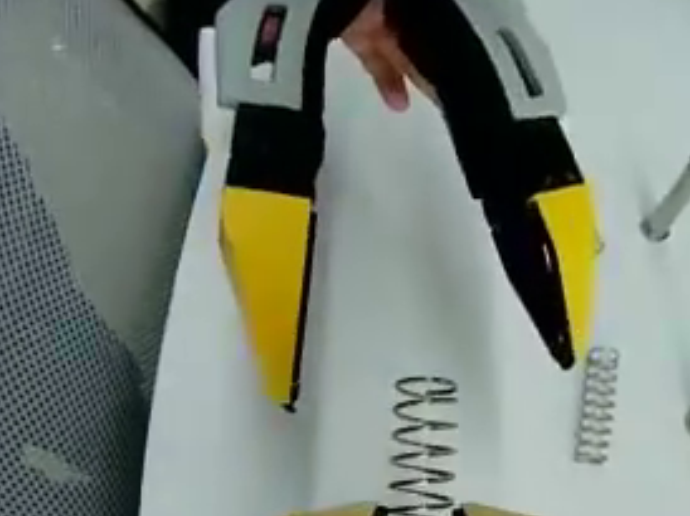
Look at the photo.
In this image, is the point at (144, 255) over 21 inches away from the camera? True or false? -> false
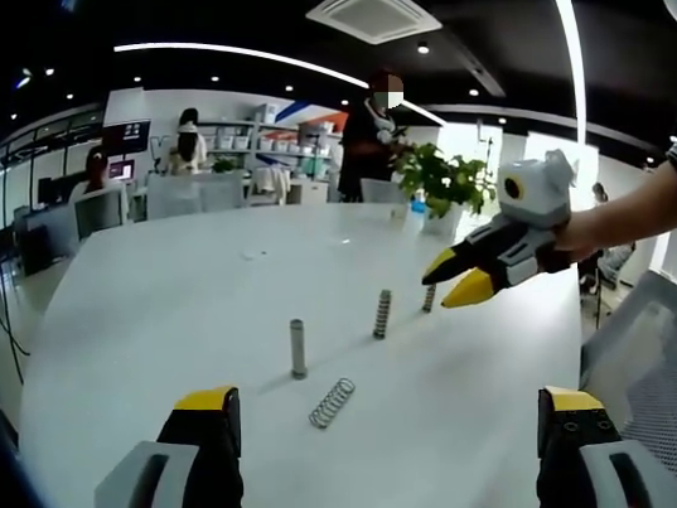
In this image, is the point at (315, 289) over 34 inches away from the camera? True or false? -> false
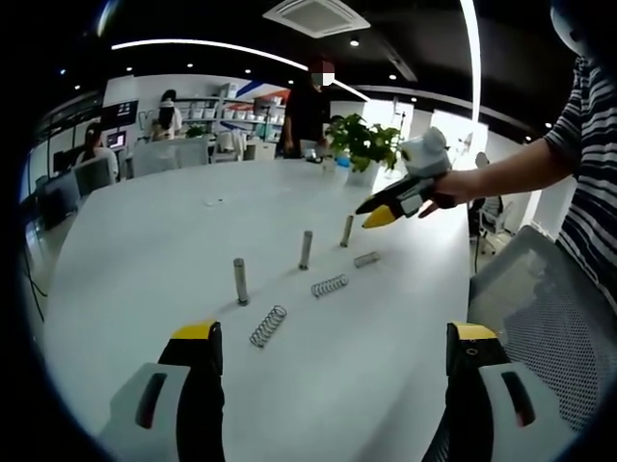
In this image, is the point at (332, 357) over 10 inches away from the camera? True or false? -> false
